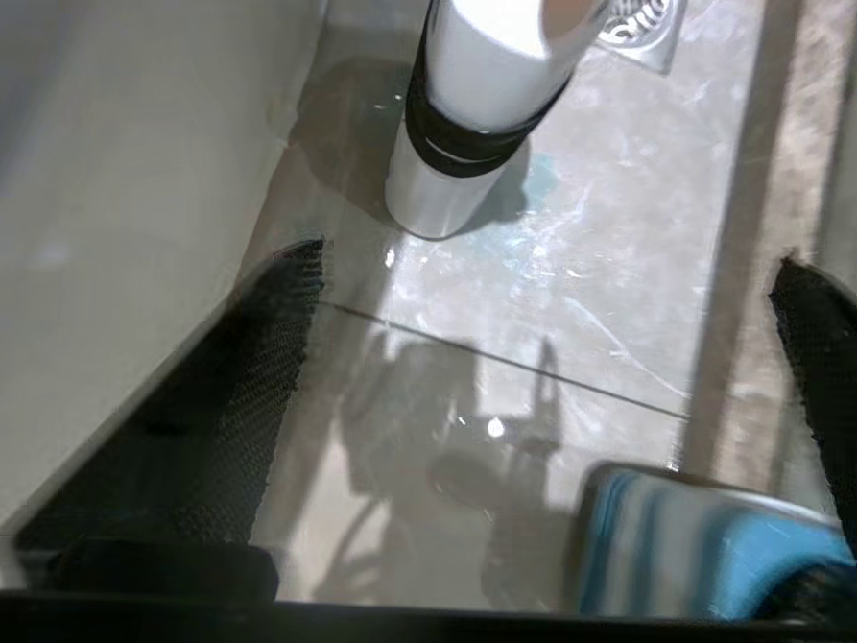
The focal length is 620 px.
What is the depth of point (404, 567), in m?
0.37
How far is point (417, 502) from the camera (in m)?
0.38
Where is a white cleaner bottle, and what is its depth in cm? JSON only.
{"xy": [519, 1], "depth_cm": 17.8}
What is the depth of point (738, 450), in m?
0.38
